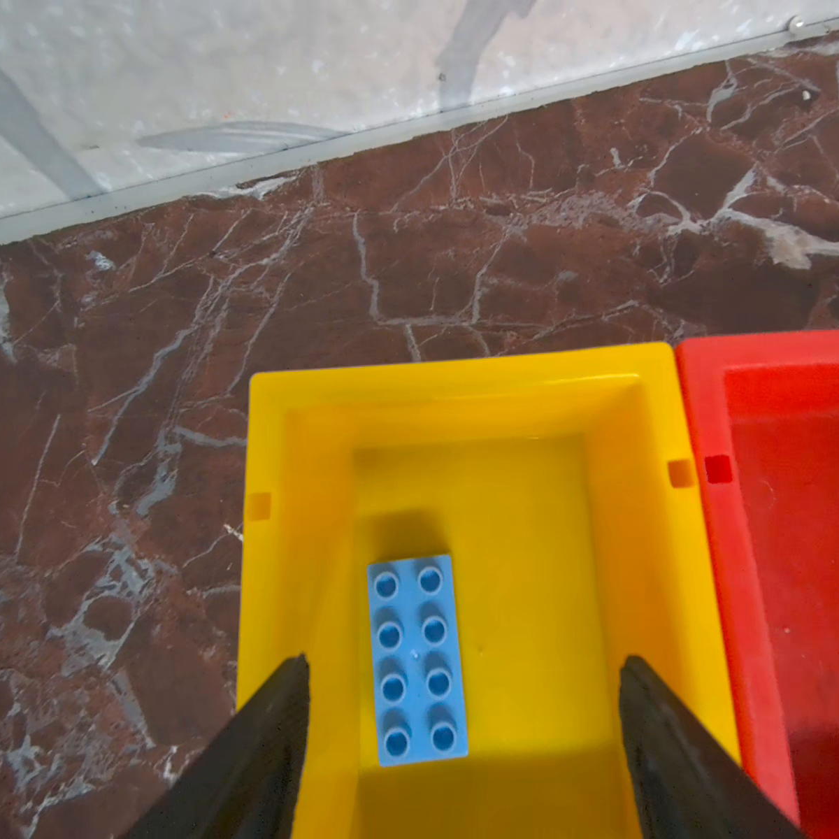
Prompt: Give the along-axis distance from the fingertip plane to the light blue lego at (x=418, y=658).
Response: 5.4 centimetres

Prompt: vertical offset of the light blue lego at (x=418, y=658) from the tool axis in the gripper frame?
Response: down: 6.1 centimetres

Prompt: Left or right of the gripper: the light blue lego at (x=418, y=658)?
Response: left

